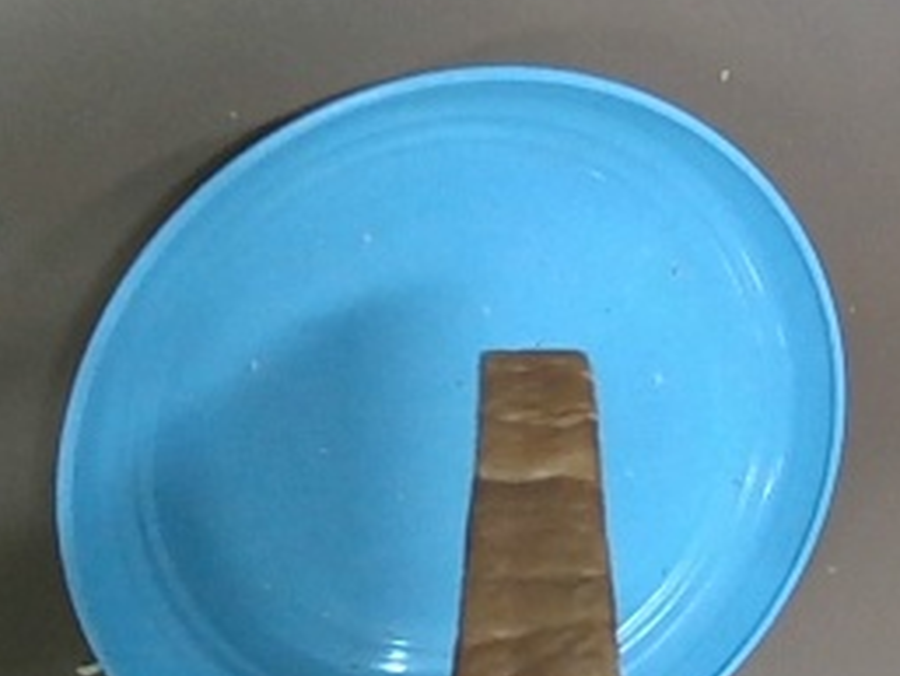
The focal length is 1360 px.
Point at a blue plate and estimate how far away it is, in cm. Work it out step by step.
Location: (267, 439)
Edges: (69, 565), (830, 312)
Size in the image = √((830 − 69)² + (565 − 312)²) = 802 px
Real size ≈ 19.6 cm
Distance = focal length × real size ÷ size in the image = 1360 × 19.6 ÷ 802 = 33.2 cm
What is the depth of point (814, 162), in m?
0.362
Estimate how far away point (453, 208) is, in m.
0.316
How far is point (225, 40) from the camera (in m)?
0.290
